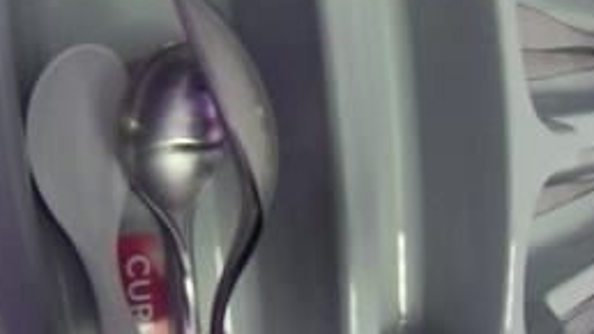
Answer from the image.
Which is closest to the camera between the white measuring spoon at [77, 123] and the drawer organizer at [429, 169]?
The white measuring spoon is nearer.

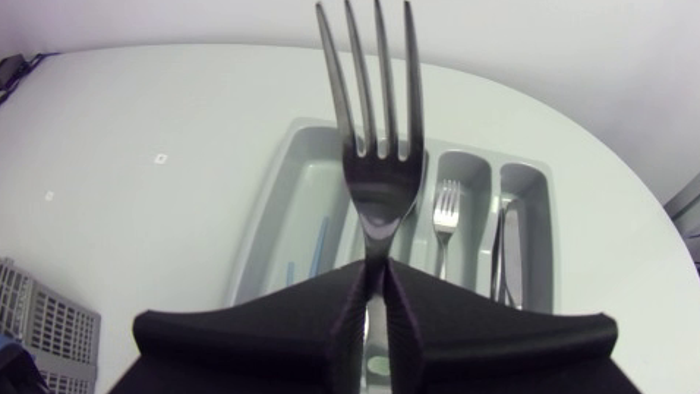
Which is closest to the camera between pixel [551, 71] and the organizer at [265, 226]?
The organizer at [265, 226] is nearer.

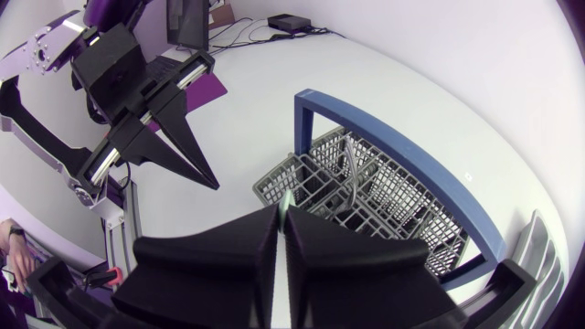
Which is closest to the camera between pixel [333, 111] and pixel [239, 212]?
Pixel [333, 111] is nearer.

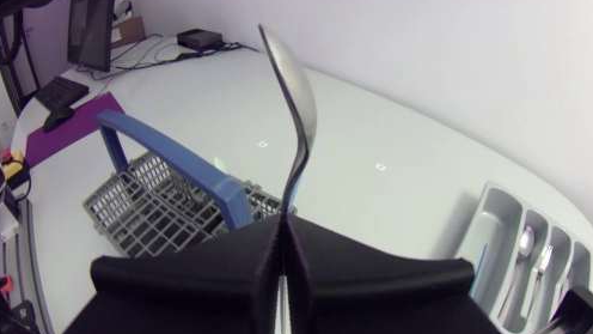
Which is closest to the camera between pixel [255, 110] and pixel [73, 193]?
Pixel [73, 193] is nearer.

